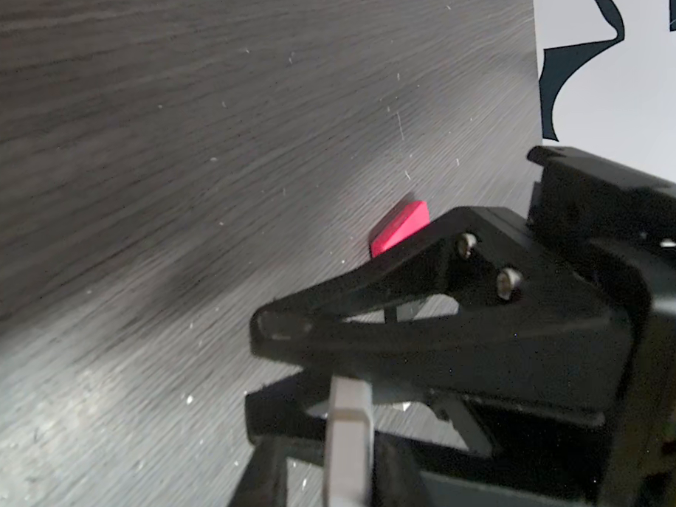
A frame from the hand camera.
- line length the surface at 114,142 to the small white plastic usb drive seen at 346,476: 3.6 inches
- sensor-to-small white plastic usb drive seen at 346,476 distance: 3.5 inches
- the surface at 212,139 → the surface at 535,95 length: 19.8 inches
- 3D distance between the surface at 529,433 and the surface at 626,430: 1.0 inches
